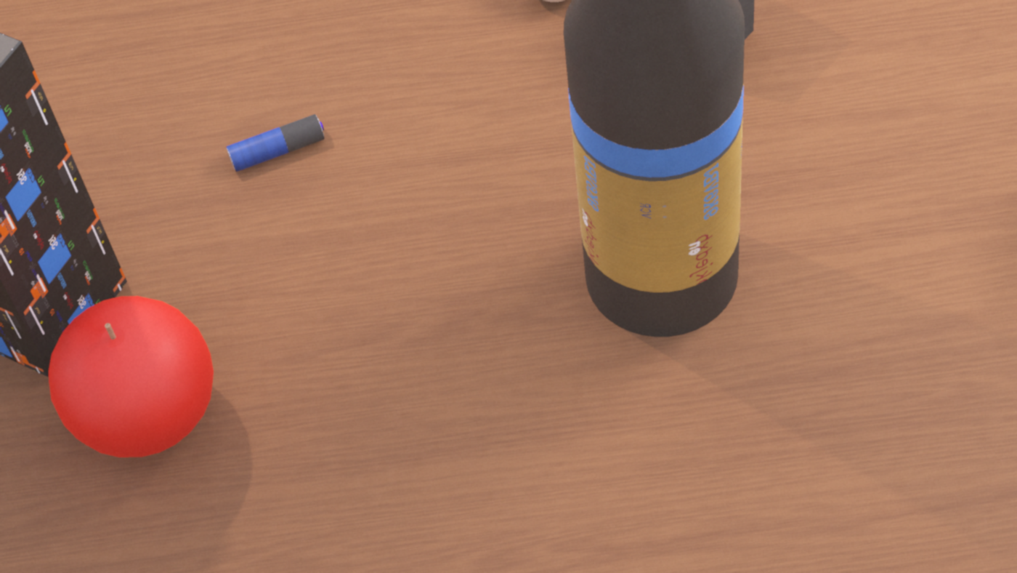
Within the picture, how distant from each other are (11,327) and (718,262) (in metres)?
0.338

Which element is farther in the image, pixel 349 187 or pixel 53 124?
pixel 349 187

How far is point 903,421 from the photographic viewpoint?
0.929m

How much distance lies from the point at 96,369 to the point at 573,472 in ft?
0.737

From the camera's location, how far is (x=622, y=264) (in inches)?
36.28

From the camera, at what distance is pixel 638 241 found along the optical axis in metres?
0.900

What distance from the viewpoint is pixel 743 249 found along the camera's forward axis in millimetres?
990

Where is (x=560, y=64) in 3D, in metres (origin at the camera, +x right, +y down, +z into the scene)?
(0.028, -0.119, 1.065)

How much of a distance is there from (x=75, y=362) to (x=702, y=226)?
292mm

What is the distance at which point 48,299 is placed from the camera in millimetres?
948

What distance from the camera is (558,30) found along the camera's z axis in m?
1.078

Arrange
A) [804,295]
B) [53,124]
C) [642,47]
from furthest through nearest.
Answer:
[804,295] → [53,124] → [642,47]

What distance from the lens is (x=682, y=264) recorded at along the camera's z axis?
915 mm

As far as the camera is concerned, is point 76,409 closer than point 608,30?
No

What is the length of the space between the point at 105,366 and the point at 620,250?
9.48 inches

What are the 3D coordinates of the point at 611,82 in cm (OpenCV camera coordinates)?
(4.2, -8.4, 81.3)

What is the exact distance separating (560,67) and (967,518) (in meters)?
0.330

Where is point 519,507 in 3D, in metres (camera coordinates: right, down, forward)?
(0.005, 0.103, 0.921)

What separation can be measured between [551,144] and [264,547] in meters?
0.265

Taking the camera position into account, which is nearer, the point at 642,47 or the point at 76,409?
the point at 642,47

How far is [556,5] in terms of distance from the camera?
1089mm

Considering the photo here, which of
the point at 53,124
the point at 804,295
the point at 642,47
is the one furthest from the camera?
the point at 804,295

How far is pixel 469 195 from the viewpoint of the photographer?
3.354 feet
